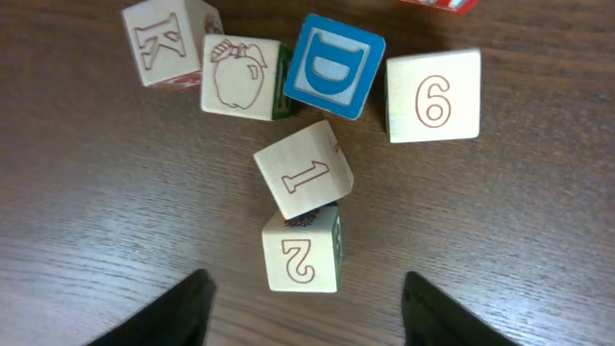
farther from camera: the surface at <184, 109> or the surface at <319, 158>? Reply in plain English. Between the surface at <184, 109> and the surface at <319, 158>, the more distant from the lens is the surface at <184, 109>.
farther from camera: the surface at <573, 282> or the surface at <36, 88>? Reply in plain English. Between the surface at <573, 282> and the surface at <36, 88>, the more distant from the lens is the surface at <36, 88>.
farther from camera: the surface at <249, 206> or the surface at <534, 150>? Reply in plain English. Between the surface at <249, 206> and the surface at <534, 150>, the more distant from the lens is the surface at <249, 206>.
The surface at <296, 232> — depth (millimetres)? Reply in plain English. Judging by eye, the surface at <296, 232> is 129 millimetres from the camera.
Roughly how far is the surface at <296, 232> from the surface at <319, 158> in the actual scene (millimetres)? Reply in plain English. The direct distance between the surface at <296, 232> and the surface at <319, 158> works out to 33 millimetres.
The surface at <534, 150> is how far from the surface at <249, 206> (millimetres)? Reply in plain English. The estimated distance from the surface at <534, 150> to the surface at <249, 206> is 134 millimetres.
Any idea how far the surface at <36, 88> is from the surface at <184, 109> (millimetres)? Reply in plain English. The estimated distance from the surface at <184, 109> to the surface at <36, 88> is 94 millimetres.
